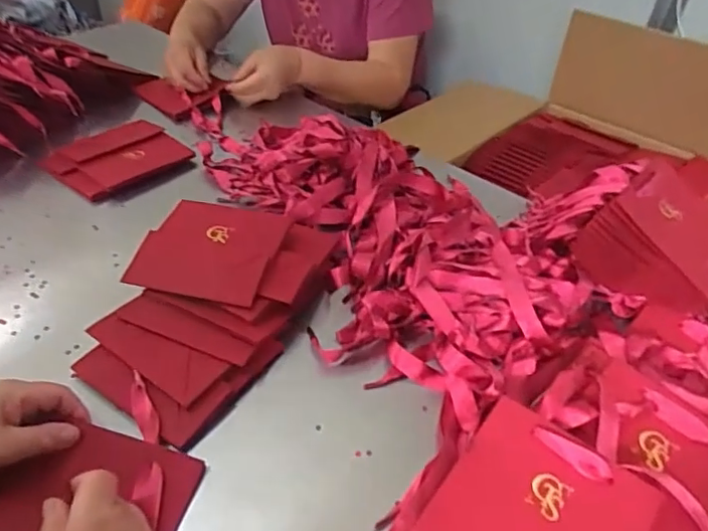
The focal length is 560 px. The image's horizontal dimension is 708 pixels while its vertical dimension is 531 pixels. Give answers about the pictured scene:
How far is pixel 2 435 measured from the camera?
414 millimetres

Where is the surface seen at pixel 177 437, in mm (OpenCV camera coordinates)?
(-149, 145, 472)

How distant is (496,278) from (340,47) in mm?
788

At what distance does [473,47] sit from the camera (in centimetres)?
150.4

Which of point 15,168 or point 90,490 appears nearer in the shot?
point 90,490

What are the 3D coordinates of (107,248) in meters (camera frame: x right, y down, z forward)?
(-0.291, -0.020, 0.661)

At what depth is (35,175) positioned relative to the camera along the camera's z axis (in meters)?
0.765

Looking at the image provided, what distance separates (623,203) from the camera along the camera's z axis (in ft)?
1.960

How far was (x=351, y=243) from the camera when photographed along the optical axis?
66.5cm

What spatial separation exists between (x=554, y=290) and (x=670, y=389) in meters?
0.148

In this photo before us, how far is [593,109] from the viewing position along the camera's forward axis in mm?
1093

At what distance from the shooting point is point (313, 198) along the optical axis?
2.252 feet

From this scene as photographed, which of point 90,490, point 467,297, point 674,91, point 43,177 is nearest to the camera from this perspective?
point 90,490

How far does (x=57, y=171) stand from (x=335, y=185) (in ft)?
1.272

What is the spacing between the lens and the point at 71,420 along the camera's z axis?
454 millimetres

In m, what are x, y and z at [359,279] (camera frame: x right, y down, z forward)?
(0.006, 0.015, 0.613)

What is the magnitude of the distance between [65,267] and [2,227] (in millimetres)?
113

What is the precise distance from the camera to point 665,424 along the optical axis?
0.478 meters

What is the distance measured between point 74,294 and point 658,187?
0.647 meters

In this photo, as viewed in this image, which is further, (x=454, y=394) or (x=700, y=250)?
(x=700, y=250)

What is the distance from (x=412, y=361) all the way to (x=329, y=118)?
423 mm

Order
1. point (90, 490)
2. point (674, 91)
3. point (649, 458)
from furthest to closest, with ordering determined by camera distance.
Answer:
1. point (674, 91)
2. point (649, 458)
3. point (90, 490)

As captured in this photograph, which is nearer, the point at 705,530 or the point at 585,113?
the point at 705,530
